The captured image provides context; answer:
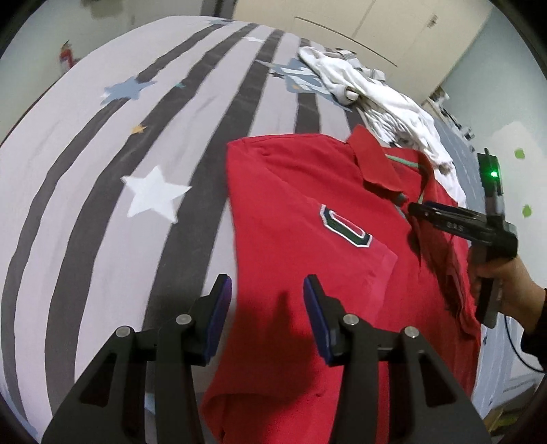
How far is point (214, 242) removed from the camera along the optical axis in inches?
6.53

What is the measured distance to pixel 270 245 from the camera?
17.1 cm

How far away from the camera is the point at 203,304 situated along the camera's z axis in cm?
8.4

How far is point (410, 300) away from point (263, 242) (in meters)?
0.187

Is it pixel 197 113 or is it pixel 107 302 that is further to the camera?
pixel 197 113

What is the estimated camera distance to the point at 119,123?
19.0 centimetres

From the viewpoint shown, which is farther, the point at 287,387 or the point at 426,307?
the point at 426,307

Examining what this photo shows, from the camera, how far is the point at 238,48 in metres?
0.358

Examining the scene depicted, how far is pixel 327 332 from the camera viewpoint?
7.0 centimetres

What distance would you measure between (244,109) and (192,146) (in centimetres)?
10.1

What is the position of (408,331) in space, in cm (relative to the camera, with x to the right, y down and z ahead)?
(5.7, 4.5, 6.1)

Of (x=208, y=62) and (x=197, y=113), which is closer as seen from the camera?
(x=197, y=113)

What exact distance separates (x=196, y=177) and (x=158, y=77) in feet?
0.770

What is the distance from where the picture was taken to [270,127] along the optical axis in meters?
0.248

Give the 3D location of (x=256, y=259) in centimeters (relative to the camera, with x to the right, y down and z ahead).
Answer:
(-0.9, 3.0, 16.4)

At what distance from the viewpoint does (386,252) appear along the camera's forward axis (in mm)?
198

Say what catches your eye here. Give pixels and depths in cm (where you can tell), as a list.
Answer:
- striped bed (85, 191)
- chest badge (345, 229): 19.6 cm

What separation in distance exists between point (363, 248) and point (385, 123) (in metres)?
0.280
